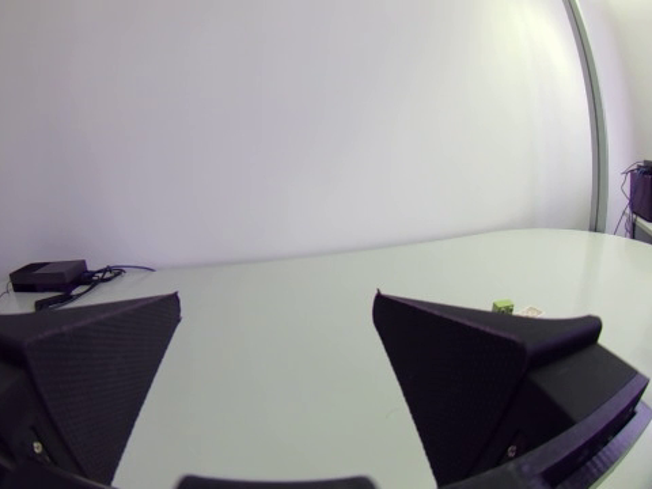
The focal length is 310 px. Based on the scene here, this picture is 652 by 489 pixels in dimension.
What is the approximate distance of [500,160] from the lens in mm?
878

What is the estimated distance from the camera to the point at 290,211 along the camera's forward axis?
30.82 inches

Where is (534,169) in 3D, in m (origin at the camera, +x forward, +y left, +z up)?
(0.920, -0.780, 0.249)

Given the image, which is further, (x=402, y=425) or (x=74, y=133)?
(x=74, y=133)

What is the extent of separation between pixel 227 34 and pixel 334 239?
2.013 ft

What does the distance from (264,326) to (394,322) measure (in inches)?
15.84

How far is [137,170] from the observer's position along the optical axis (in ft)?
2.202

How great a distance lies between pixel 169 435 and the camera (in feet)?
0.793

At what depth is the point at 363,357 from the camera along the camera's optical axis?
1.261ft

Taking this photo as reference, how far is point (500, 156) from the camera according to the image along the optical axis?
875 mm

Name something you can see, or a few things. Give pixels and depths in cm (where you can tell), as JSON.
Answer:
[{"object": "black box", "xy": [48, 276], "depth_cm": 54.6}, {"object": "white brick", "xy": [529, 311]}]

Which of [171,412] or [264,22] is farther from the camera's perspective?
[264,22]

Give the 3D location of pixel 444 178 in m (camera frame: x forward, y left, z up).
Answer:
(0.850, -0.355, 0.185)

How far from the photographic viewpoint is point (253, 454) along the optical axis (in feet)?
0.768

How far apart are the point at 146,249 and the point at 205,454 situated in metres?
0.657

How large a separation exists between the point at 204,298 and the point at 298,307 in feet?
0.638

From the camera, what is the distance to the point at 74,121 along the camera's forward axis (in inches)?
23.05

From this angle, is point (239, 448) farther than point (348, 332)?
No
